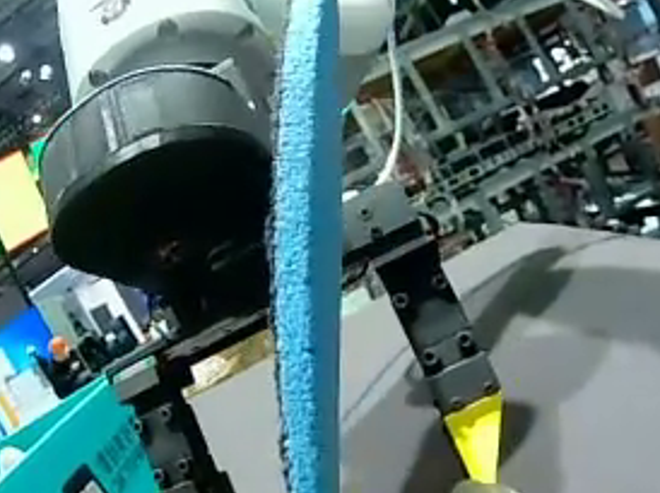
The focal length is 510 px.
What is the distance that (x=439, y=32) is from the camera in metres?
2.15

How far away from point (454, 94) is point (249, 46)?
231.8 cm

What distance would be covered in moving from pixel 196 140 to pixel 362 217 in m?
0.06

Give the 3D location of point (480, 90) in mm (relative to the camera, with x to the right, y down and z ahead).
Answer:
(718, -779, 2337)

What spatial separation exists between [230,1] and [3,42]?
6905mm

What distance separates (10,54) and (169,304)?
7.14 meters

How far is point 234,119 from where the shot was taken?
0.13m

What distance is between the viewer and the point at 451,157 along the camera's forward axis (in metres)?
2.29

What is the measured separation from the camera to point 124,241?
0.14 metres

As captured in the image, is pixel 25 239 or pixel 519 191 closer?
pixel 519 191

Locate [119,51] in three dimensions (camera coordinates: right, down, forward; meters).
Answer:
(-0.082, -0.079, 0.179)

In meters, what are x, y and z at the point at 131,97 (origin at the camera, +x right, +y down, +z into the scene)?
(-0.051, -0.040, 0.122)

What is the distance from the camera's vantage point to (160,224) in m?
0.14

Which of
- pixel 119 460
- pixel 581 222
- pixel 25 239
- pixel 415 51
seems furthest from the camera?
pixel 25 239

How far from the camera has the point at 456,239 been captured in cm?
230.5

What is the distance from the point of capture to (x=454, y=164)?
7.553ft

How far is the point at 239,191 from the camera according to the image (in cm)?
14.4

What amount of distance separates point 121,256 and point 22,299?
289.18 inches

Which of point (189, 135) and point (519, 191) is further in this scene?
point (519, 191)

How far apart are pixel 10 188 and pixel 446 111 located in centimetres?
640.3

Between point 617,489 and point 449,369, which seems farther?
point 617,489

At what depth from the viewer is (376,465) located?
1.181 feet

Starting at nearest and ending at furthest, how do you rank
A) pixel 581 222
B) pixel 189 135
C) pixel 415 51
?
pixel 189 135 → pixel 415 51 → pixel 581 222
